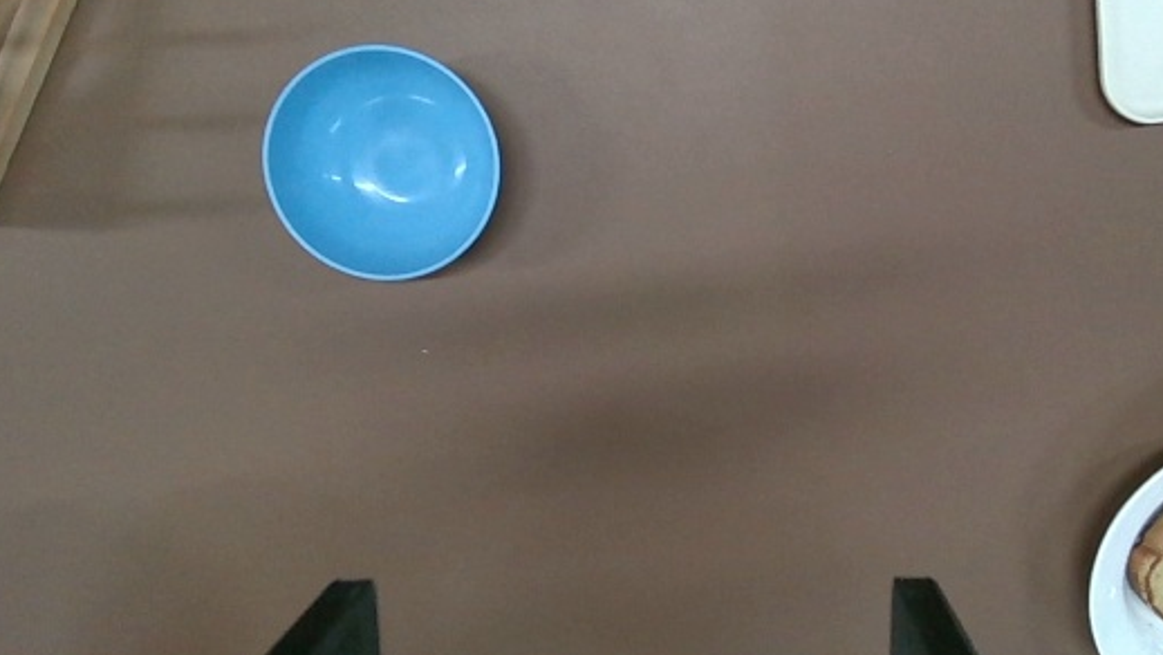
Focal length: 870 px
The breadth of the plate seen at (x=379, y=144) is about 5.3 inches.
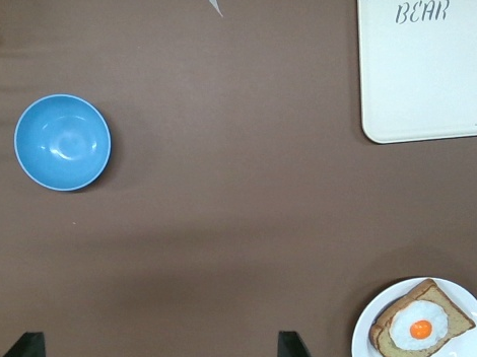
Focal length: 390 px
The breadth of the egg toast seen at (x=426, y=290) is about 5.4 inches.
